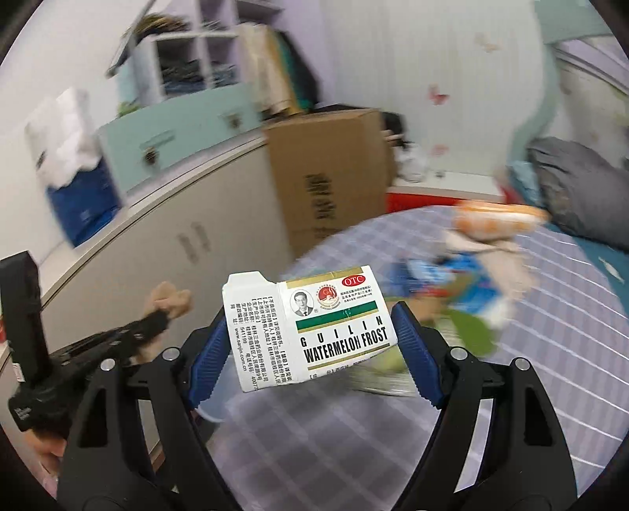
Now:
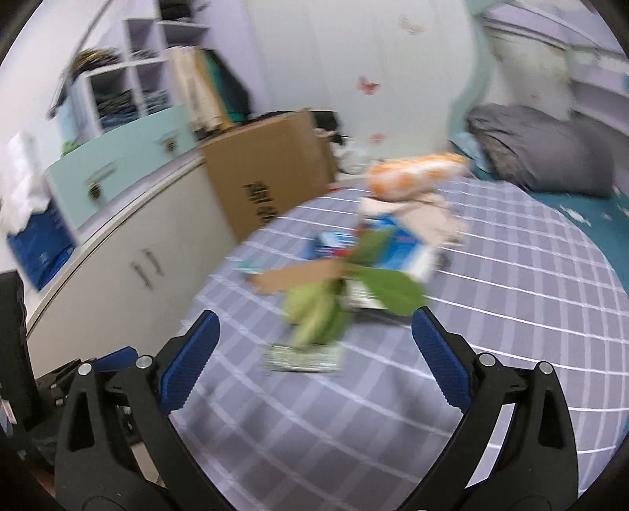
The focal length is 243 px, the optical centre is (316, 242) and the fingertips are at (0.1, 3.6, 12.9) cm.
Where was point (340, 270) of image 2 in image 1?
[433, 308]
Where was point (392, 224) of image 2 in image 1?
[474, 265]
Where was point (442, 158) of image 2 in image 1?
[525, 210]
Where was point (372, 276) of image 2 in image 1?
[459, 318]
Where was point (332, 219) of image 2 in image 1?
[407, 240]
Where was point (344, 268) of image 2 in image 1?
[437, 307]
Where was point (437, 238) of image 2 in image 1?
[512, 289]
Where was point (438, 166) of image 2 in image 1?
[524, 219]
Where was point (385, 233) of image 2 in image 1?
[471, 277]
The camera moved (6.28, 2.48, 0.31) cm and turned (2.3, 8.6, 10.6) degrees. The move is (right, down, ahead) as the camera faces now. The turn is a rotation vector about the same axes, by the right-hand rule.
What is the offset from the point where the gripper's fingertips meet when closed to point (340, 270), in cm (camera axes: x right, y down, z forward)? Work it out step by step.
In image 1: (433, 308)
Lens distortion: too large to triangulate
Depth by eye: about 18.9 cm
Right of the camera = (x - centre x) * depth / focal length = (340 - 316) * 18.9 / 243 = 1.9 cm
Down from the camera = (y - centre y) * depth / focal length = (270 - 242) * 18.9 / 243 = 2.2 cm
Offset = (right, down, depth) - fingertips = (1.9, 2.2, 18.9) - (0.1, 3.6, 12.9) = (1.8, -1.4, 6.0) cm
Between the fingers? no
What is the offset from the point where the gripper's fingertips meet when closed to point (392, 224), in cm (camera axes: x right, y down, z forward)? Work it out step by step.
In image 1: (474, 265)
Lens distortion: too large to triangulate
Depth by eye: about 24.8 cm
Right of the camera: about 8.1 cm
Down from the camera: about -1.9 cm
Offset = (right, down, depth) - fingertips = (8.1, -1.9, 24.8) - (0.1, 3.6, 12.9) = (8.0, -5.5, 11.9) cm
Between the fingers? no
